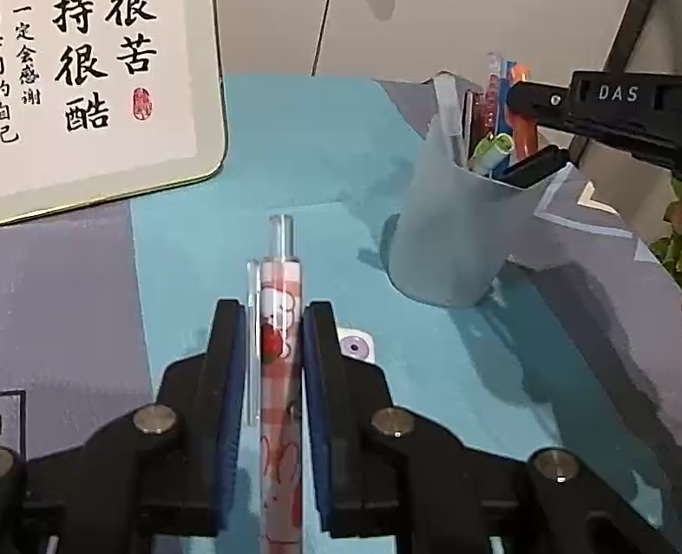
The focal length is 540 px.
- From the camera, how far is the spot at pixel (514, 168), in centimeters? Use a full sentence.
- The camera is separated from the spot at pixel (514, 168) by 25.4 cm.
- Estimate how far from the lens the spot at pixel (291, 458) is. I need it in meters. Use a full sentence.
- The range from the camera to the spot at pixel (291, 458) is 0.117 m.
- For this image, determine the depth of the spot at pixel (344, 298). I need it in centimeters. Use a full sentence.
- Looking through the camera, the spot at pixel (344, 298) is about 30.9 cm away.
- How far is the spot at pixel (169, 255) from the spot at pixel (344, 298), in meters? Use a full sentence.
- A straight line from the spot at pixel (169, 255) to the spot at pixel (344, 298) would be 0.104 m long.
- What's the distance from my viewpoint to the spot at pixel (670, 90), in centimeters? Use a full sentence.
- From where the picture was taken, the spot at pixel (670, 90) is about 15.5 cm away.
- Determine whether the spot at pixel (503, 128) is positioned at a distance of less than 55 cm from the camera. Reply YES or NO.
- YES
